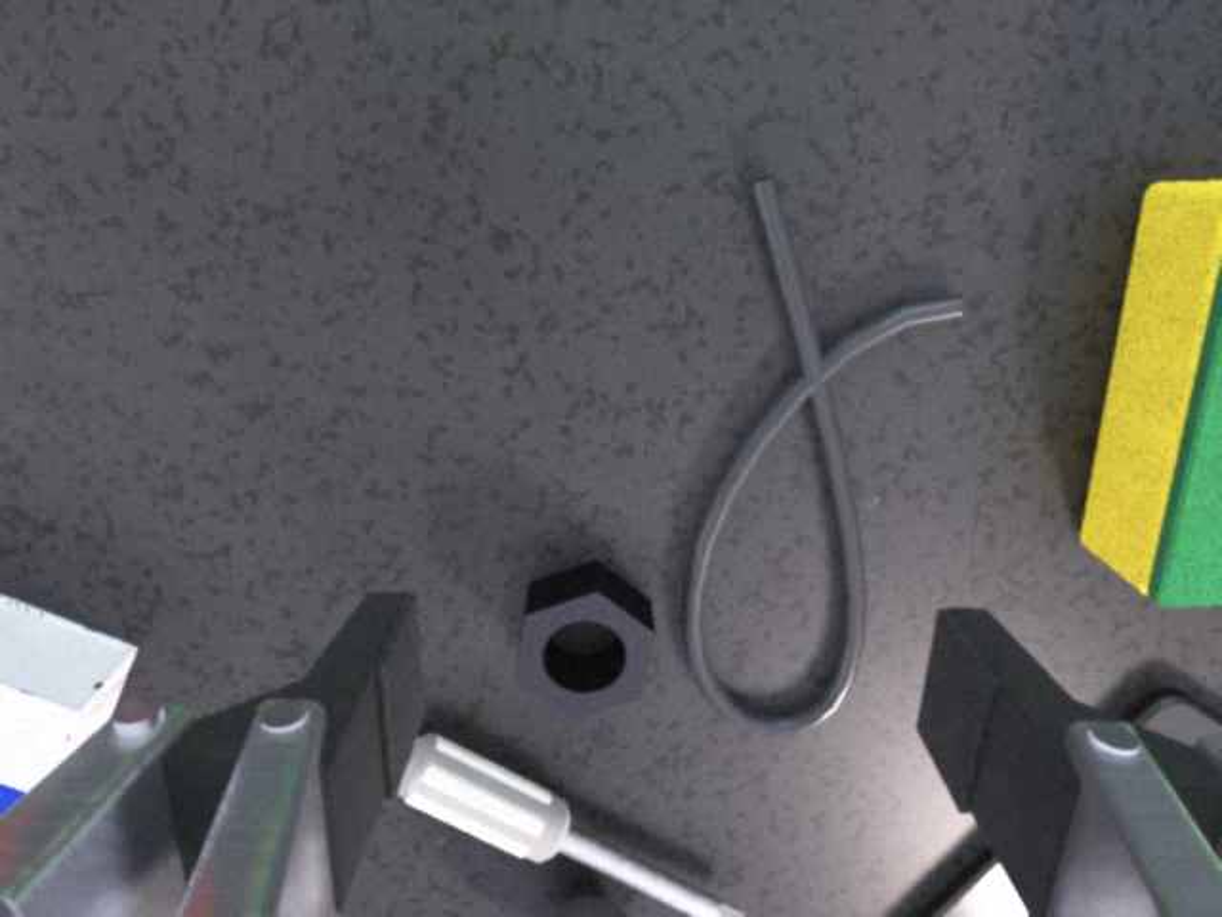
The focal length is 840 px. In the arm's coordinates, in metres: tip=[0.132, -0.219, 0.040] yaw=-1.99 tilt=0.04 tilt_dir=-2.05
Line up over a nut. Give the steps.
Nut: pixel (589, 671)
Where the gripper would land: (628, 402)
Error right in the picture ≈ -0.010 m
Error up in the picture ≈ -0.084 m
Picture right, in the arm's axes = (cos(yaw), sin(yaw)) = (cos(-1.99), sin(-1.99)) = (-0.407, -0.913)
Picture up, in the arm's axes = (-sin(yaw), cos(yaw)) = (0.913, -0.407)
Move = error right × picture right + error up × picture up = -0.010 × (-0.407, -0.913) + (-0.084) × (0.913, -0.407) = (-0.073, 0.043) m
New position = tip + move = (0.132, -0.219) + (-0.073, 0.043) = (0.059, -0.176) m
Length of the move = √((-0.073)² + 0.043²) = 0.085 m
Lined up before moving (within 0.02 m)? 0.085 ≥ 0.02, so no
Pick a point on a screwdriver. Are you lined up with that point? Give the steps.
Screwdriver: pixel (531, 822)
Where the gripper would land: (628, 402)
Error right in the picture ≈ -0.028 m
Error up in the picture ≈ -0.133 m
Picture right, in the arm's axes = (cos(yaw), sin(yaw)) = (cos(-1.99), sin(-1.99)) = (-0.407, -0.913)
Picture up, in the arm's axes = (-sin(yaw), cos(yaw)) = (0.913, -0.407)
Move = error right × picture right + error up × picture up = -0.028 × (-0.407, -0.913) + (-0.133) × (0.913, -0.407) = (-0.110, 0.080) m
New position = tip + move = (0.132, -0.219) + (-0.110, 0.080) = (0.022, -0.139) m
Length of the move = √((-0.110)² + 0.080²) = 0.136 m
Lined up (within 0.02 m)? 0.136 ≥ 0.02, so no
